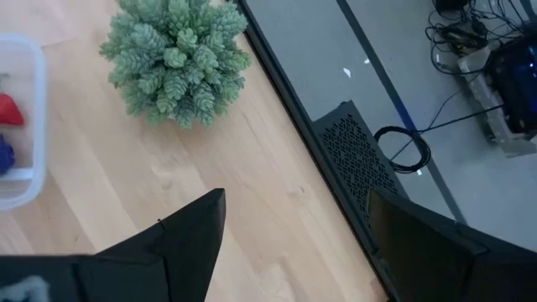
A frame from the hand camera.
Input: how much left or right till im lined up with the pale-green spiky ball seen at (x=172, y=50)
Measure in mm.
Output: 97 to the left
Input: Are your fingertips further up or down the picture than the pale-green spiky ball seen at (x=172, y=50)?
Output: down
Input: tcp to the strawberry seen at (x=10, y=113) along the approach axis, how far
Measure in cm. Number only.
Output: 18.5
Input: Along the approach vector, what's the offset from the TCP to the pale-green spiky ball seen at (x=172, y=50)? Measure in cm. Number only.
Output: 15.9
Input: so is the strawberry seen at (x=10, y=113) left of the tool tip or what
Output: yes
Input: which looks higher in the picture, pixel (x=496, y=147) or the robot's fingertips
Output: pixel (x=496, y=147)
